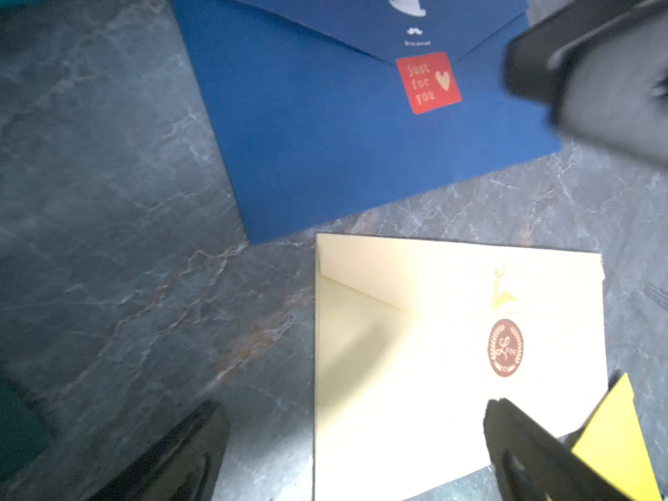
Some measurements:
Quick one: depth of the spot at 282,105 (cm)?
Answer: 11.5 cm
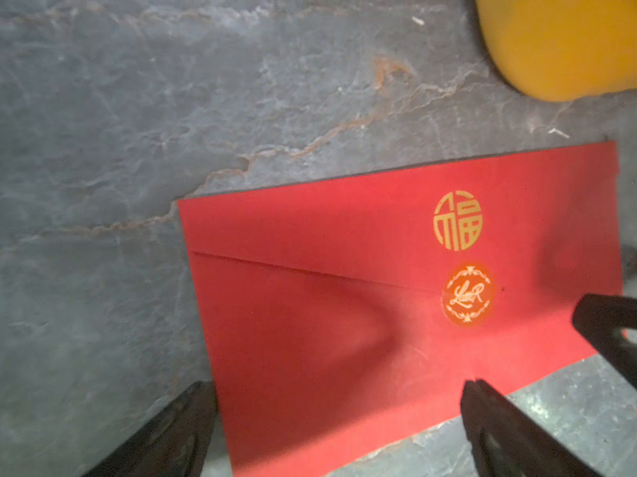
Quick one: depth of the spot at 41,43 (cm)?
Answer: 8.5 cm
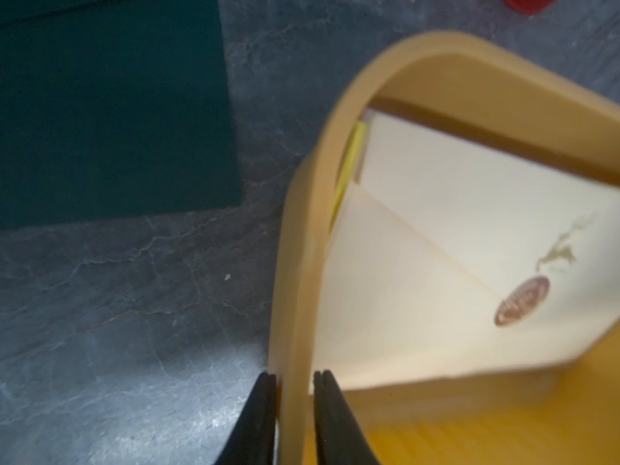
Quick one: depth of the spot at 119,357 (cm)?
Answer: 10.0 cm
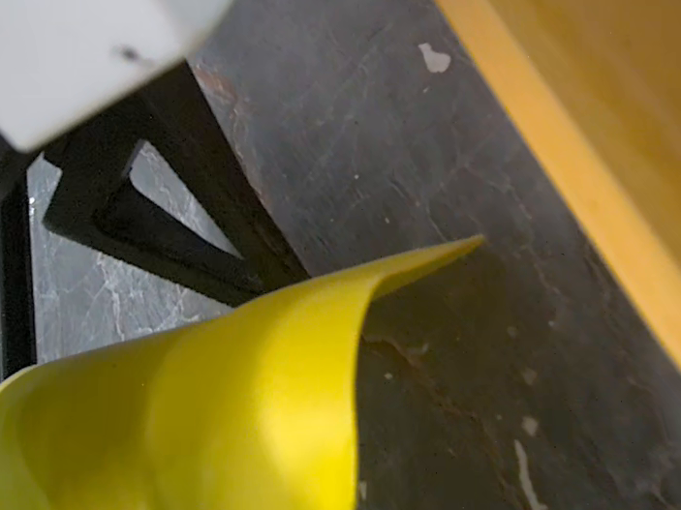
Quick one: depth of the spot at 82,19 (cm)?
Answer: 6.0 cm
